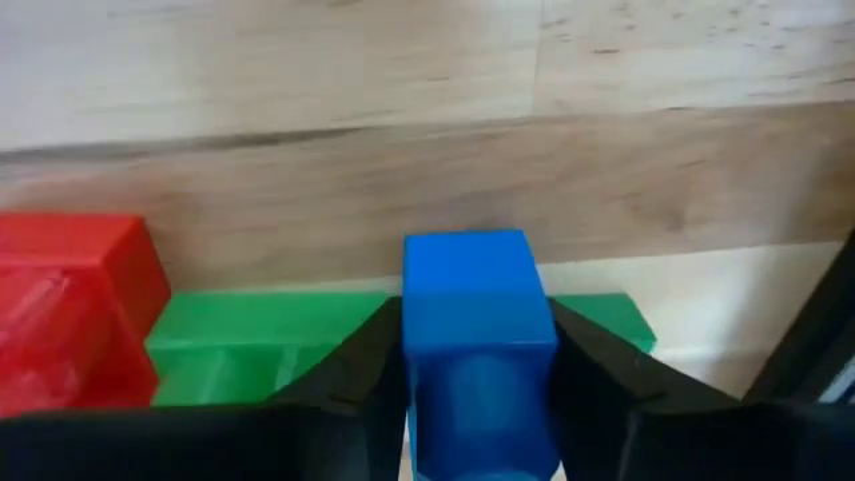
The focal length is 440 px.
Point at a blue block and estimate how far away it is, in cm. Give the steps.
Position in the image: (477, 334)
Edge pixels: (405, 355), (553, 355)
Apparent size = 553 - 405 = 148 px
Real size ≈ 2.8 cm
Distance from the camera = focal length · real size / apparent size = 440 · 2.8 / 148 = 8.3 cm
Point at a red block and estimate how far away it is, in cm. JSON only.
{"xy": [72, 314], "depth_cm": 8.9}
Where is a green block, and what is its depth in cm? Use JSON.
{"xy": [269, 350], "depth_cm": 10.7}
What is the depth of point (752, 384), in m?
0.172
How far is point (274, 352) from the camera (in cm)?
10.7
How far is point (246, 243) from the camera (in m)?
0.114
